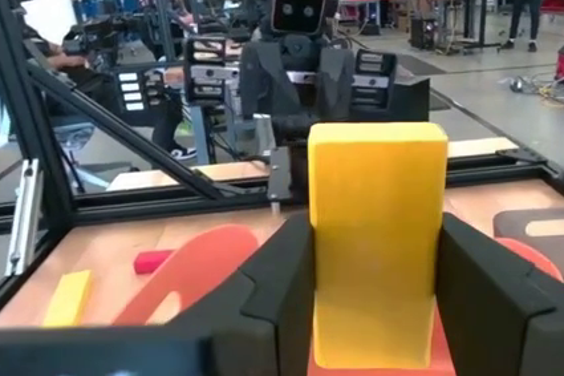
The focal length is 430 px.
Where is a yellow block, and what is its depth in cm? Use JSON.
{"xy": [373, 234], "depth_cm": 9.6}
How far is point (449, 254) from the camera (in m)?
0.089
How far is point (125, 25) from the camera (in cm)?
191.4
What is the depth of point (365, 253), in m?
0.097
